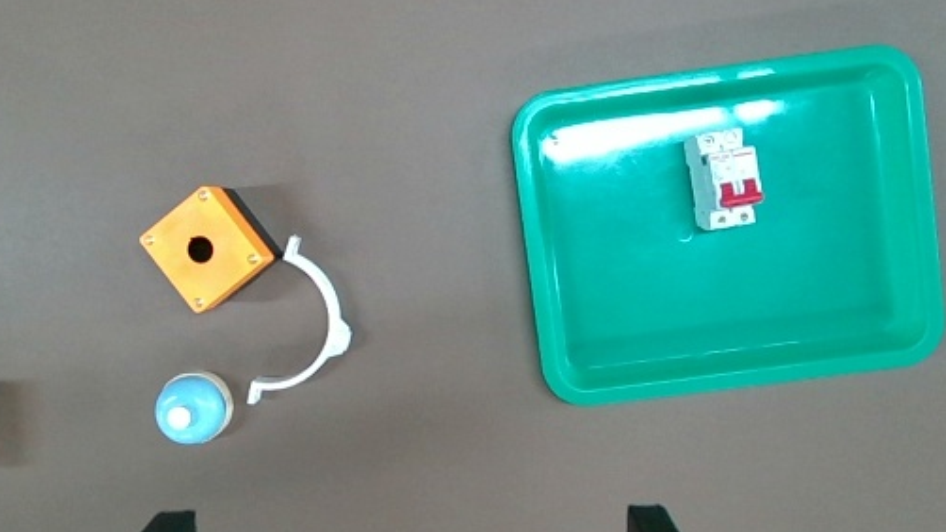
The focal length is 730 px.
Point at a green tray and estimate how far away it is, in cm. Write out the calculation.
Location: (645, 291)
Edges: (527, 253), (936, 200)
Size in pixels = √((936 − 527)² + (253 − 200)²) = 412 px
Actual size ≈ 33.5 cm
Depth = focal length × actual size ÷ size in pixels = 730 × 33.5 ÷ 412 = 59.4 cm
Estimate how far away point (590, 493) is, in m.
0.646
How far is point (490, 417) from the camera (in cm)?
64.6
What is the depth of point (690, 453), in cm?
63.9
